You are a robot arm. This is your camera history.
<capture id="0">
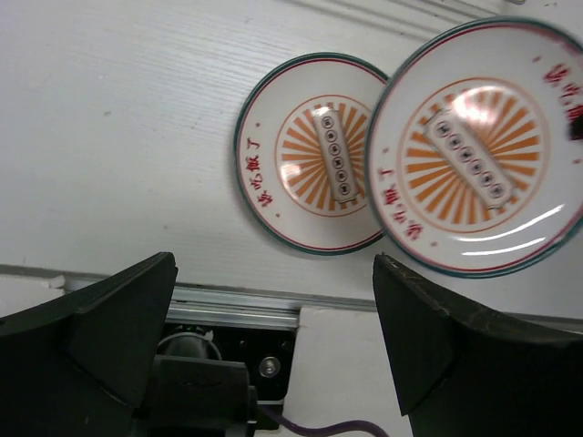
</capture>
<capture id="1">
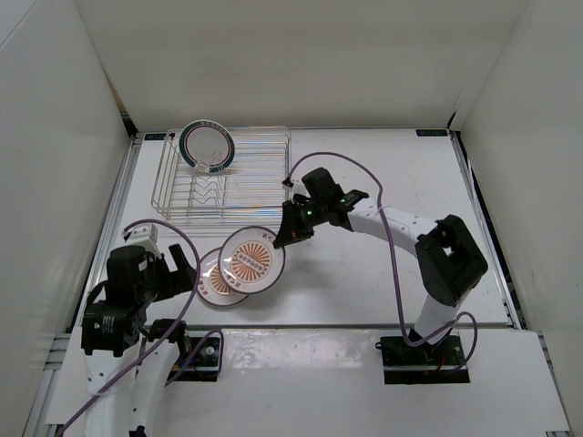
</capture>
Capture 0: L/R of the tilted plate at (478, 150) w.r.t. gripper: right
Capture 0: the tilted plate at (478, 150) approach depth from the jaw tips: 12.1 cm
